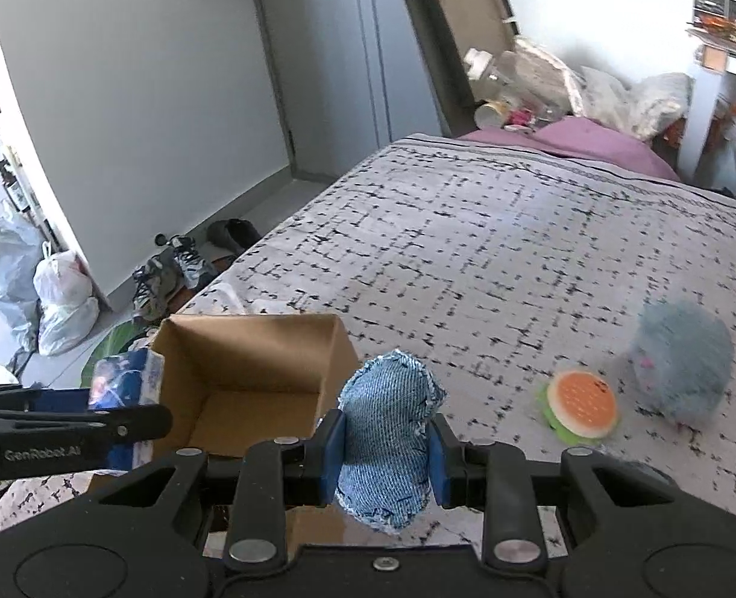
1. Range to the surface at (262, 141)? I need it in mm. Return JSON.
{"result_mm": 1640}
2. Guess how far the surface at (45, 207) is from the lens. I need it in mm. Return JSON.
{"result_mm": 1149}
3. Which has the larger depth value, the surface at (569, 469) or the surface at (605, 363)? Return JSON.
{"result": "surface at (605, 363)"}
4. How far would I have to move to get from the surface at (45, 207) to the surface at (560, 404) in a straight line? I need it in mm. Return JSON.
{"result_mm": 1499}
